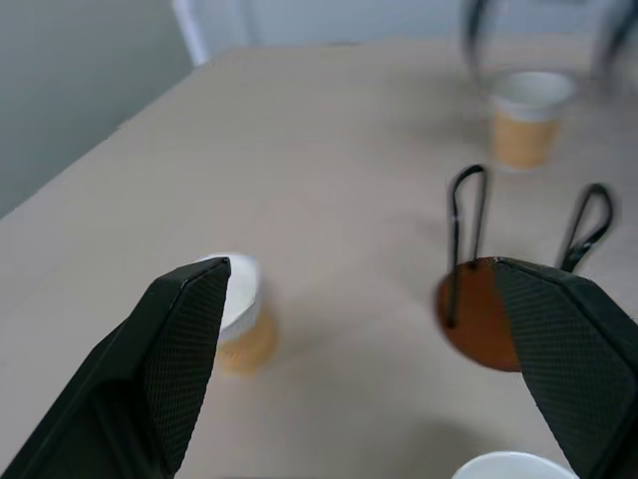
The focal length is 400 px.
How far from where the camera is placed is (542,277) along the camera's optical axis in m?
0.081

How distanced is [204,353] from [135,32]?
3.208 feet

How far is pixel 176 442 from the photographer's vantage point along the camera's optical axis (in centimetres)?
7.0

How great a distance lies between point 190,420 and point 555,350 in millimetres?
73

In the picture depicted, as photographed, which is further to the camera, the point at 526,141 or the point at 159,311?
the point at 526,141

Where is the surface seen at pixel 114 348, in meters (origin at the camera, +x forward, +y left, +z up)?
(0.062, 0.032, -0.017)

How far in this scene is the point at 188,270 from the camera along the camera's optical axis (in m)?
0.087

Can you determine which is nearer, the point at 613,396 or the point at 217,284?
the point at 613,396

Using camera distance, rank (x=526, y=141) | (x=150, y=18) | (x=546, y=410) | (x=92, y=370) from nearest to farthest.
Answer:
(x=92, y=370) < (x=546, y=410) < (x=526, y=141) < (x=150, y=18)

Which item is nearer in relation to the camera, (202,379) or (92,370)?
(92,370)

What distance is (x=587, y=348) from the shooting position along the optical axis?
0.222 feet

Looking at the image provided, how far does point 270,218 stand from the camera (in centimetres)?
44.5

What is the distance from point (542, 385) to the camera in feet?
0.268

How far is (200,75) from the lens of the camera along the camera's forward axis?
2.715 feet

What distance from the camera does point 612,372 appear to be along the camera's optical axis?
6.2 cm

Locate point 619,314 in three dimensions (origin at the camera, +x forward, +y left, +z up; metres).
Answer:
(0.068, -0.053, -0.013)

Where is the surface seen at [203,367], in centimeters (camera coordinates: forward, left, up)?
(8.3, 2.4, -2.7)

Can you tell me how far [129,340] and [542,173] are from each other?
1.454 ft

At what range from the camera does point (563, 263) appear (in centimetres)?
20.6

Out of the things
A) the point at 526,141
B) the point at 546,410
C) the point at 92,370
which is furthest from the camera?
the point at 526,141

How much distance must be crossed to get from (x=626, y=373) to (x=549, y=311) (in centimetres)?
2.0

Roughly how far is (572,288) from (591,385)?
0.058 ft
